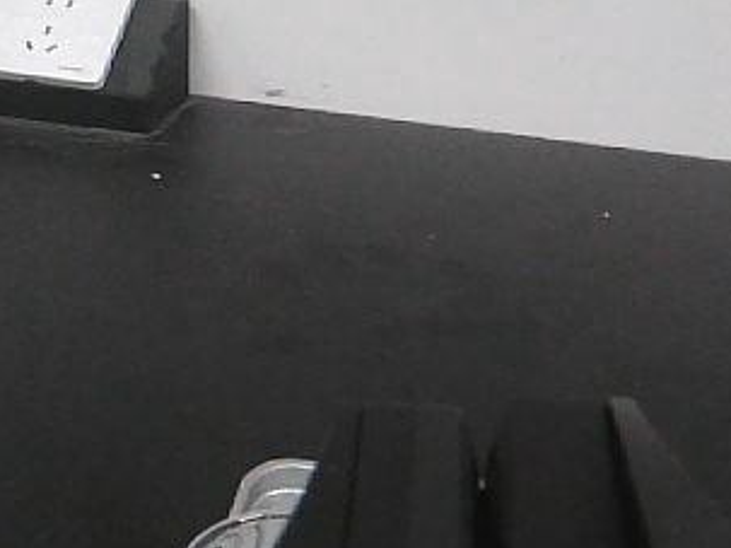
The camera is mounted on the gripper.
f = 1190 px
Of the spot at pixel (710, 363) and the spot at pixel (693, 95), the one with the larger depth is the spot at pixel (693, 95).
